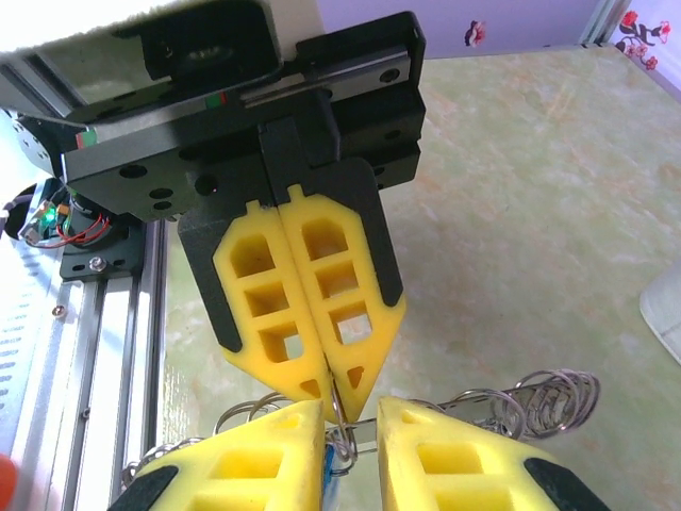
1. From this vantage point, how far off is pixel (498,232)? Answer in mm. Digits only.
432
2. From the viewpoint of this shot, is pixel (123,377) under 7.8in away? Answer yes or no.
no
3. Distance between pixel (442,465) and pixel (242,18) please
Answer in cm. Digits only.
8.4
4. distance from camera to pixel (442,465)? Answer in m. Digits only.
0.072
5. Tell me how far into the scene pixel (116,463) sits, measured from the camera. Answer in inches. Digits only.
11.5
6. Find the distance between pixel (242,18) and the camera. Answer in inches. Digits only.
2.7
